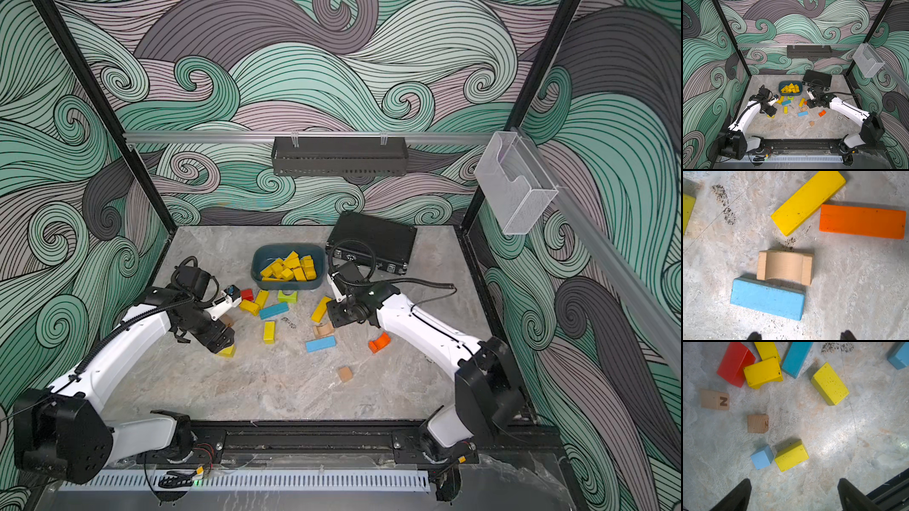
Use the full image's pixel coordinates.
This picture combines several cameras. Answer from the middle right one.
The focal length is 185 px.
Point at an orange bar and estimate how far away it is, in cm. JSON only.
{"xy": [862, 221], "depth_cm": 20.2}
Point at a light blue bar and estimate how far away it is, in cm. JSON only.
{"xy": [767, 298], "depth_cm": 21.4}
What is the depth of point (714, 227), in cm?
24.2
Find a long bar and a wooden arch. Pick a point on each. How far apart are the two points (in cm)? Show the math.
Long bar: at (808, 199), depth ≈ 21.2 cm
Wooden arch: at (785, 267), depth ≈ 21.7 cm
Offset in the image plane ≈ 7.8 cm
Depth offset = 21.7 − 21.2 = 0.5 cm
Total distance = √(offset in the image plane² + depth offset²) = √(7.8² + 0.5²) = 7.8 cm
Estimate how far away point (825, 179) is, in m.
0.210
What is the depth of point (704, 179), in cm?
24.7
